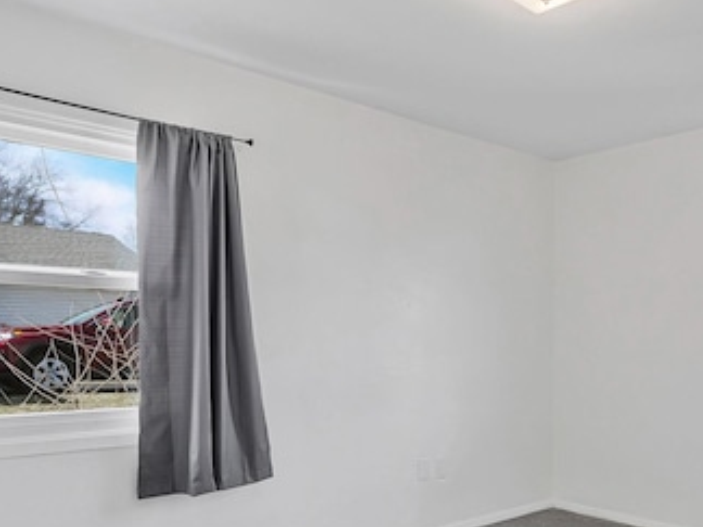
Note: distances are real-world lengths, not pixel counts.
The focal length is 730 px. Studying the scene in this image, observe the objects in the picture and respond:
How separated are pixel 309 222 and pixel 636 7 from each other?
1.88m

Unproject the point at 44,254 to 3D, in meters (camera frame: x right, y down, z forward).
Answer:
(-1.21, -0.02, 3.23)

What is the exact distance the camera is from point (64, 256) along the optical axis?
10.7 ft

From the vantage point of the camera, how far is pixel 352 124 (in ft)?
13.4

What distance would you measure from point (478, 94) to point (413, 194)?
75 centimetres

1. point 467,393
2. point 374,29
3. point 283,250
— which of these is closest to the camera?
point 374,29

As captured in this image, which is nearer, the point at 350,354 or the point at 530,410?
the point at 350,354

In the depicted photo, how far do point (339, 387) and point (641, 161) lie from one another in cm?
235

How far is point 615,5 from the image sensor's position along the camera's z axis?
273 centimetres

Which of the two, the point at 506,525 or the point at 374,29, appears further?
the point at 506,525

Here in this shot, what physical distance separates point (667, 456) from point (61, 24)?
3776mm

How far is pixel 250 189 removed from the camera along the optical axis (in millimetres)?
3685

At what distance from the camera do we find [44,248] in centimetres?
324

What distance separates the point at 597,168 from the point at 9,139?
332 cm

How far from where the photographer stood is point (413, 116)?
167 inches

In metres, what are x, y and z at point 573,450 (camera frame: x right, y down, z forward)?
(1.50, 1.27, 4.72)

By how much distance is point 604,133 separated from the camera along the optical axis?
4.31m

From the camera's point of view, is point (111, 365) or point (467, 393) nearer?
point (111, 365)

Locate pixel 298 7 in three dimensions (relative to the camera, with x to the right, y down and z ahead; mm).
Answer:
(-183, -974, 2980)

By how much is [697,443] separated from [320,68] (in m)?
2.92

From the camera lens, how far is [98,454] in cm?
318

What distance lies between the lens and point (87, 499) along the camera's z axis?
3.13 meters

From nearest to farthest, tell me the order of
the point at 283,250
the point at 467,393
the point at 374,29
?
the point at 374,29 → the point at 283,250 → the point at 467,393
